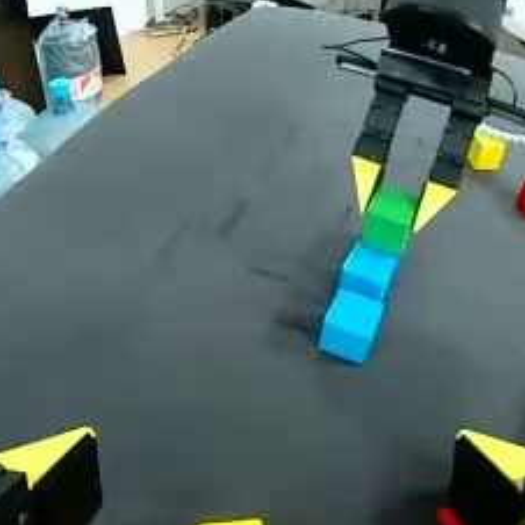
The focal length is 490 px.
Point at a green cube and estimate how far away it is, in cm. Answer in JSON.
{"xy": [393, 207], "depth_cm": 31.3}
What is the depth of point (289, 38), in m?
0.700
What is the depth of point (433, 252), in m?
0.373
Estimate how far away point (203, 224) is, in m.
0.385
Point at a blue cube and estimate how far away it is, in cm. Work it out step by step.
Location: (351, 324)
Edges: (340, 355), (360, 296)
Apparent size = √((360 - 340)² + (355 - 296)²) = 62 px
Actual size ≈ 3.8 cm
Depth = focal length × actual size / apparent size = 490 × 3.8 / 62 = 30.0 cm
